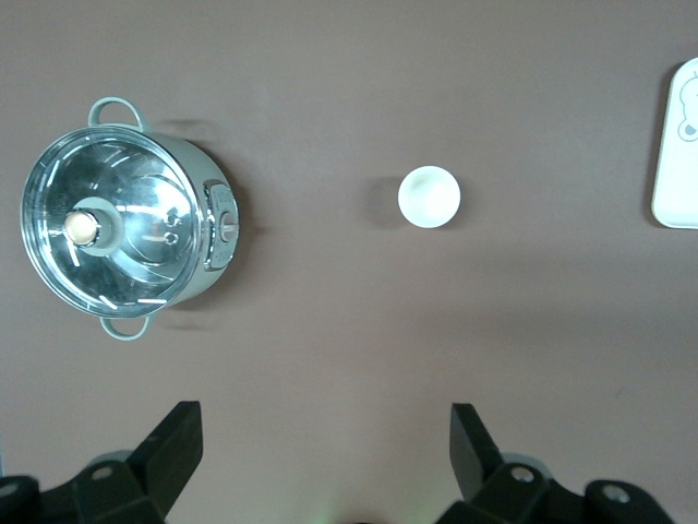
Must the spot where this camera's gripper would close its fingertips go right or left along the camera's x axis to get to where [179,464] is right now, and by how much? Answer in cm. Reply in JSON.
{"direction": "left", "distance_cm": 4.5}

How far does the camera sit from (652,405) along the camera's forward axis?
0.627 metres

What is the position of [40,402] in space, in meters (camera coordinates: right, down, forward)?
(-0.542, 0.236, 0.729)

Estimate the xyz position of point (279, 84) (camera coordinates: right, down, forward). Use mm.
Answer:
(-105, -264, 610)

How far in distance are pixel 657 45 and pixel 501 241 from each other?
1.061 feet

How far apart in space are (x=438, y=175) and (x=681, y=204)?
346 mm

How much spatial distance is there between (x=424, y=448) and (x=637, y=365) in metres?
0.343

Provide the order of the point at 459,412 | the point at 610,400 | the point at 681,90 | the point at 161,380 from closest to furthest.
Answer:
the point at 459,412 < the point at 681,90 < the point at 610,400 < the point at 161,380

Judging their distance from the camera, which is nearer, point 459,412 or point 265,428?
point 459,412

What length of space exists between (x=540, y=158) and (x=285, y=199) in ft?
1.217

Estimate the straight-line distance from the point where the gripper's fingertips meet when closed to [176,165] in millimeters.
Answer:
438

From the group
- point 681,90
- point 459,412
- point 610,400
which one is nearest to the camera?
point 459,412

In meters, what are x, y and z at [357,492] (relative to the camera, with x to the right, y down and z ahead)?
(0.008, 0.375, 0.697)

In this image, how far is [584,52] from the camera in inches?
22.26

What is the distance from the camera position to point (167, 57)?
24.38 inches

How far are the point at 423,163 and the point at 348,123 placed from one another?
0.402 feet

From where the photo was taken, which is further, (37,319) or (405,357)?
(37,319)

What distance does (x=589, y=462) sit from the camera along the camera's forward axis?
650mm

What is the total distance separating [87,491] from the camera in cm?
10.2

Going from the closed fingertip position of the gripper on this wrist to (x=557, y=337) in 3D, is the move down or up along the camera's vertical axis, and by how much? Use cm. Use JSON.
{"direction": "down", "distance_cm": 4.4}

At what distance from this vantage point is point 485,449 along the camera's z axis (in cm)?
11.9

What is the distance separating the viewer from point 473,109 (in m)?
0.590

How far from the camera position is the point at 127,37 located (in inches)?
24.42

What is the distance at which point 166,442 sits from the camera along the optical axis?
0.125m

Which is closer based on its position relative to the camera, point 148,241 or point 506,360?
point 148,241

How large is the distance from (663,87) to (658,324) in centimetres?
32.9

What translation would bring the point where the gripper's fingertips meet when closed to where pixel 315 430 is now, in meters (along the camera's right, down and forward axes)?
(-0.050, 0.205, 0.523)
